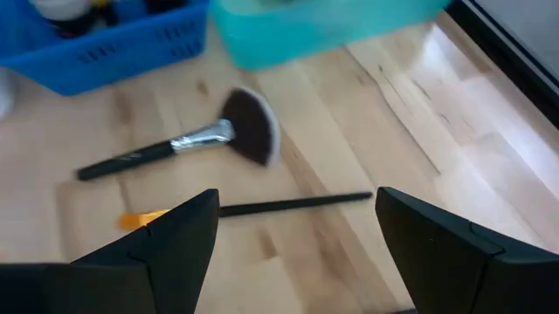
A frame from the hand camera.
Prompt: A tray lid slides in from the camera's right side. Which is hidden last: the thin brush near (297, 203) or the fan brush near (189, 142)?
Options: the thin brush | the fan brush
Response: the fan brush

Prompt: After a horizontal flip (left swapped with right), which half of the image would the fan brush near (189, 142) be in, right or left?
Options: right | left
Response: right

